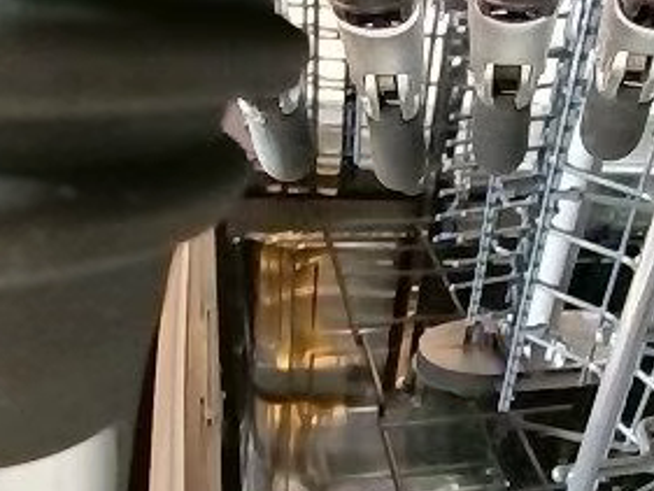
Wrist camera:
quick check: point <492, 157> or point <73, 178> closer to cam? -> point <73, 178>
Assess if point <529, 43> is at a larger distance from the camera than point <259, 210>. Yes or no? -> no
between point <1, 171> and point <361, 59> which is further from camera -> point <361, 59>
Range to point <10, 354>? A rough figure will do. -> about 6 centimetres
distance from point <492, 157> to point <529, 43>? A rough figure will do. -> about 4 centimetres
